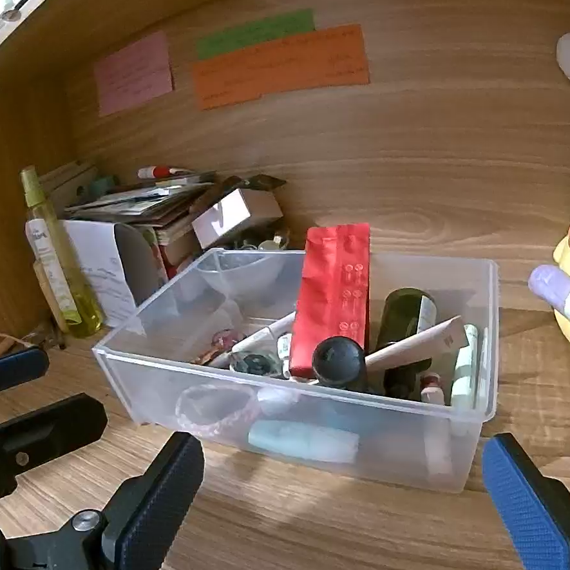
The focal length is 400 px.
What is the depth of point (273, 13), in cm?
30.3
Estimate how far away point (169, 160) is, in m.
0.443
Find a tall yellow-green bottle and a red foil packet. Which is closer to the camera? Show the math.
Tall yellow-green bottle: pixel (77, 304), depth ≈ 39.6 cm
Red foil packet: pixel (335, 275), depth ≈ 30.5 cm
Depths: 30.5 < 39.6
Closer to the camera: red foil packet
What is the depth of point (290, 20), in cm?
30.4
